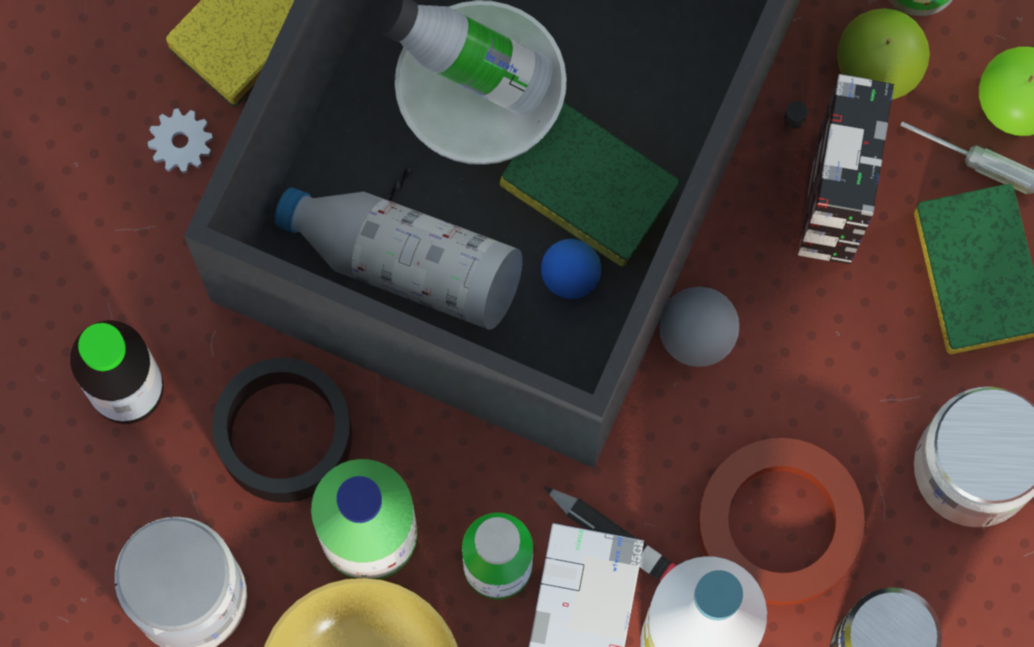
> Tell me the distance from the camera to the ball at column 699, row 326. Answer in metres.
About 2.51 meters.
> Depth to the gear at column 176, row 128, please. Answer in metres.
About 2.59 meters.
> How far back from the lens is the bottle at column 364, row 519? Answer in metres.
About 2.37 meters.
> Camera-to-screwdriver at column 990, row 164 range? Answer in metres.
About 2.58 meters.
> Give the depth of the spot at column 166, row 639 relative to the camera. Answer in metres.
About 2.43 meters.
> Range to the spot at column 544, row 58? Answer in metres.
About 2.52 meters.
